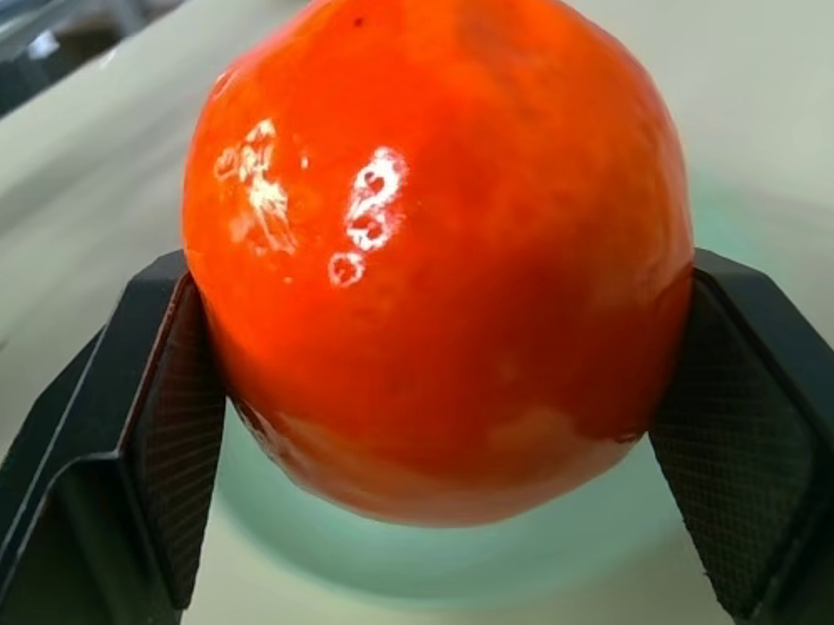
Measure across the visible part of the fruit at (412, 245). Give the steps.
Actual size ≈ 5.4 cm
Endpoints: (207, 311), (680, 161)
Size in pixels = √((680 - 207)² + (311 - 161)²) = 496 px
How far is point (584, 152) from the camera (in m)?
0.062
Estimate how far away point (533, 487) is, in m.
0.072
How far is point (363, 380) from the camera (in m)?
0.064
